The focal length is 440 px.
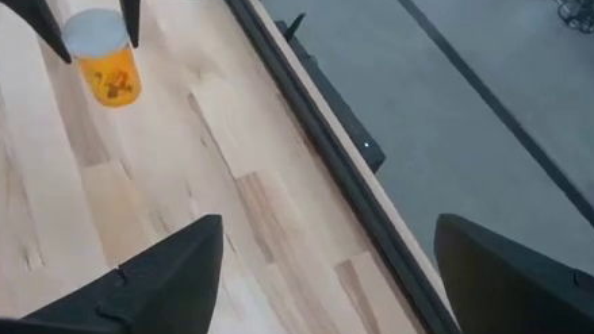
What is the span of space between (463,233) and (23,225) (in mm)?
372

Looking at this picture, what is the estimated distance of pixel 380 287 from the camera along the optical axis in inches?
15.98

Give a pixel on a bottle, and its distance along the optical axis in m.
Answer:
(107, 62), 0.309 m

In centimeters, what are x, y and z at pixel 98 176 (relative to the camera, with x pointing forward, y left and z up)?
(39.5, 18.1, -0.9)

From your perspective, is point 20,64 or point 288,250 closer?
point 288,250

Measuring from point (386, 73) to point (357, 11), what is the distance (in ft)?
1.300

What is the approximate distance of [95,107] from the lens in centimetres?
43.2

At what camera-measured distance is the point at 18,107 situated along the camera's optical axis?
41.1 centimetres

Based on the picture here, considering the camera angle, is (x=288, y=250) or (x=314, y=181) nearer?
(x=288, y=250)

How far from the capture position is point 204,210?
40.3 centimetres

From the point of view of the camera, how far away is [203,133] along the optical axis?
44.8 cm

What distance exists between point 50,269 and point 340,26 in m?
1.832

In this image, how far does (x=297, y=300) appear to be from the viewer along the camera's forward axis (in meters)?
0.380

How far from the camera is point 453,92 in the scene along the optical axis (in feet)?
6.350

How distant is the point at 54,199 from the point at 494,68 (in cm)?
213.4

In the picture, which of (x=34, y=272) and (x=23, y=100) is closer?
(x=34, y=272)

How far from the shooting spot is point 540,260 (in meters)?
0.079

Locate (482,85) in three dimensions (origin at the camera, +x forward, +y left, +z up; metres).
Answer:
(2.003, -0.844, 0.371)
